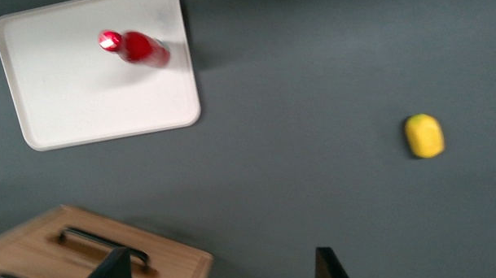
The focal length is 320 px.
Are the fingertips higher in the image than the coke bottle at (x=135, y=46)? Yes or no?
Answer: No.
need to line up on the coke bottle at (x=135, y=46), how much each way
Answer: Centering the claw on the coke bottle at (x=135, y=46) means moving it 142 mm to the left and 158 mm up.
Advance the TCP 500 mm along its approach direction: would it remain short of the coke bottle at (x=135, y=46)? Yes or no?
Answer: no
